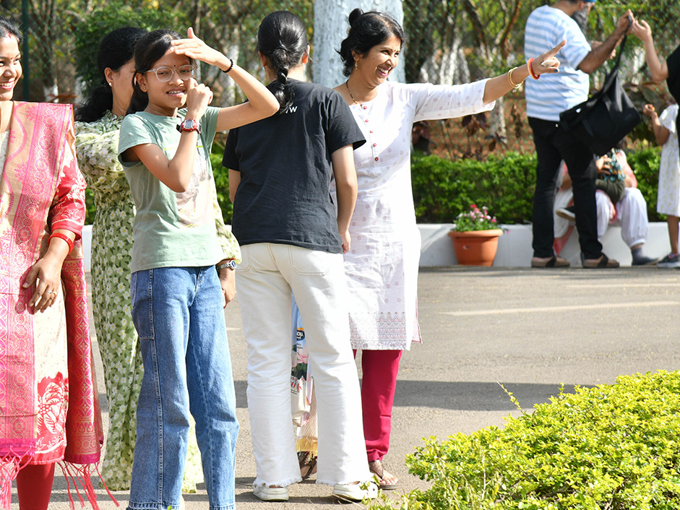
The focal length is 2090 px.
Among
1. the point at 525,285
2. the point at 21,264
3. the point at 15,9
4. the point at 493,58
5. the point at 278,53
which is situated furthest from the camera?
the point at 493,58

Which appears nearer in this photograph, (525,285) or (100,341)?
(100,341)

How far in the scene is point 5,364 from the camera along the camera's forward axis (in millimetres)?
6612

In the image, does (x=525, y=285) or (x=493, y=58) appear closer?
(x=525, y=285)

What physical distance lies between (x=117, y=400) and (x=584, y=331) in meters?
7.60

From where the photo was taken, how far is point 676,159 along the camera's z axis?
68.7 ft

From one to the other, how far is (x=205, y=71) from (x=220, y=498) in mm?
18368

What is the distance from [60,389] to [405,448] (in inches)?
126

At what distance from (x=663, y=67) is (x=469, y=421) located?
33.4 feet

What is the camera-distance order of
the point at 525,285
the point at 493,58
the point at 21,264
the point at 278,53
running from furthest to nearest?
the point at 493,58 > the point at 525,285 > the point at 278,53 > the point at 21,264

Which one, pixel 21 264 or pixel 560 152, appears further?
pixel 560 152

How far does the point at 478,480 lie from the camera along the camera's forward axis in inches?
228

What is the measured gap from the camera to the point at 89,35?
24352 millimetres

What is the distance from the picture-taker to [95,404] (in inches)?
283

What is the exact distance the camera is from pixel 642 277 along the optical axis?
19533 millimetres

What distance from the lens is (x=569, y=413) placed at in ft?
22.6

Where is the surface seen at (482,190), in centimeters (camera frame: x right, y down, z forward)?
(157, -71, 2301)

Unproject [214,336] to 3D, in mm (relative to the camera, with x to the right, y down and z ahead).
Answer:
(-432, 280, 7173)

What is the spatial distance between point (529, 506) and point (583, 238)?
15304mm

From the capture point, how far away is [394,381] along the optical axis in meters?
9.06

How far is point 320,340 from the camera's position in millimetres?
8299

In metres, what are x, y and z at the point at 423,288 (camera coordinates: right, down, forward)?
(0.76, 0.31, 19.03)

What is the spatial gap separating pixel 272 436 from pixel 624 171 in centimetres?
1347
